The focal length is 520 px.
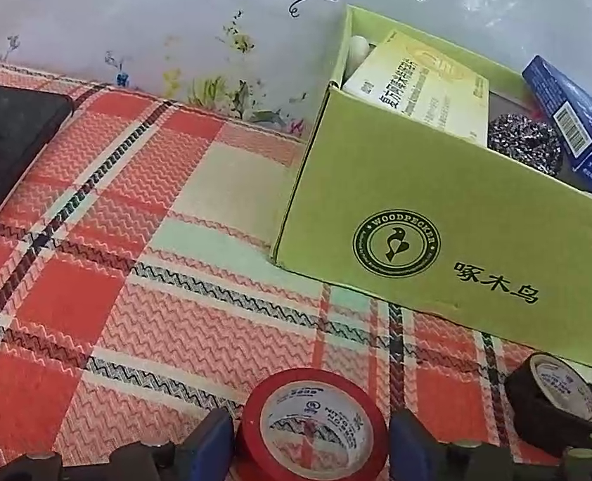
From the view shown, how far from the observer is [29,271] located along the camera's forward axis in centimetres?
18.6

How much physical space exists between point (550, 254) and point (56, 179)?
22.9cm

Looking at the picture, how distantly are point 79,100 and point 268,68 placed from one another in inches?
4.97

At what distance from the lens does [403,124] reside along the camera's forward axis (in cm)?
18.2

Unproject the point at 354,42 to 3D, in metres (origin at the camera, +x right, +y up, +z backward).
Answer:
(0.032, 0.110, -0.275)

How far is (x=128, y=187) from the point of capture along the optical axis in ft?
0.800

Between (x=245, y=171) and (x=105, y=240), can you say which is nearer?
(x=105, y=240)

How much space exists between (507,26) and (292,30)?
14.2cm

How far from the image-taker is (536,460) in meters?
0.186

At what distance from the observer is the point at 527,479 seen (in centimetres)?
8.7

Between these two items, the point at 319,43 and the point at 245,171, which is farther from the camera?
the point at 319,43

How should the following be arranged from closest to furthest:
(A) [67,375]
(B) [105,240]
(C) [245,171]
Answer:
(A) [67,375], (B) [105,240], (C) [245,171]

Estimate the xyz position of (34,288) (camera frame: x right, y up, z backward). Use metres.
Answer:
(-0.100, -0.016, -0.181)

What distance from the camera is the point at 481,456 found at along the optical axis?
0.092 m

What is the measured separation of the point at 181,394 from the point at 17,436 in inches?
2.26

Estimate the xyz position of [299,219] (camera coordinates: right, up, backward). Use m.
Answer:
(0.002, 0.009, -0.215)

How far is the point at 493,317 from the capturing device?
23.3cm

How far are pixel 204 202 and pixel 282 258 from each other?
5.2 cm

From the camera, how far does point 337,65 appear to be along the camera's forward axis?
20.1cm

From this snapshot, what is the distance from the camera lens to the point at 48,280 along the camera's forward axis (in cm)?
18.6

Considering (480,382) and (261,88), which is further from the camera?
(261,88)

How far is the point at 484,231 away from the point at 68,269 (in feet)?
0.551

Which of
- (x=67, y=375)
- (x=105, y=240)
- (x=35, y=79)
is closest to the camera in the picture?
(x=67, y=375)
